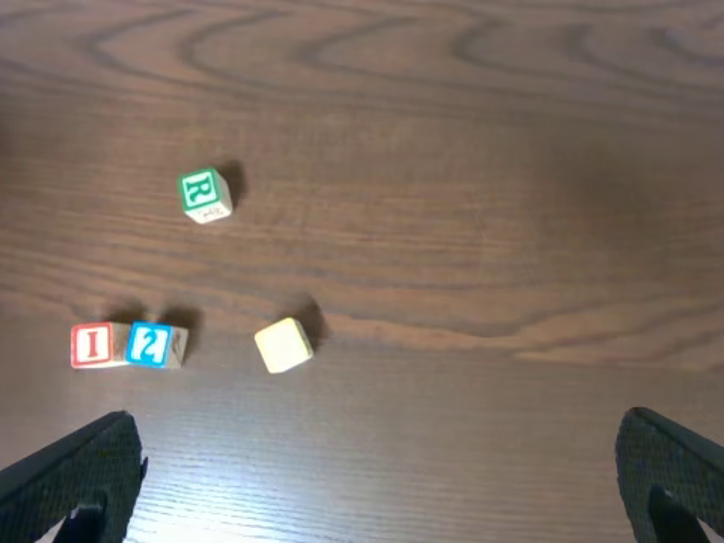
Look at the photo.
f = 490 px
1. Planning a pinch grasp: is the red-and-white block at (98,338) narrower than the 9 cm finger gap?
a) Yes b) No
a) Yes
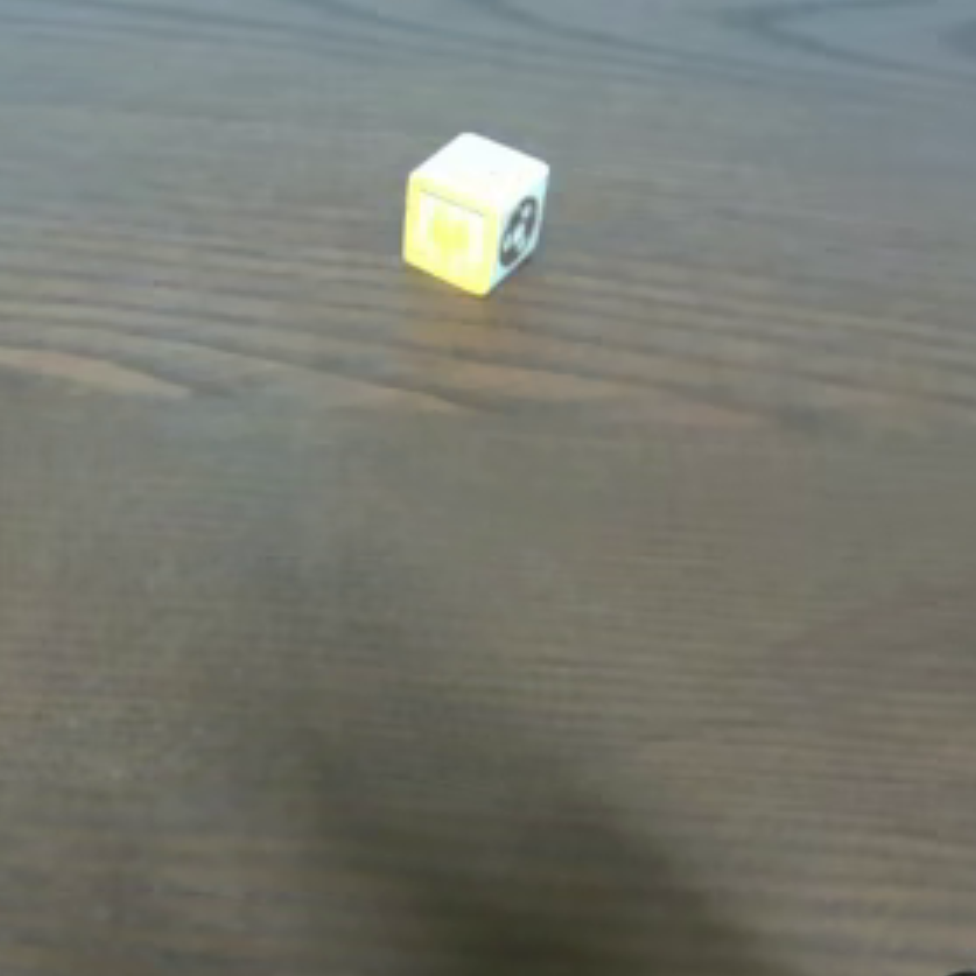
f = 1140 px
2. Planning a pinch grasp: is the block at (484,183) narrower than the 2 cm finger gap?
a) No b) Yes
a) No
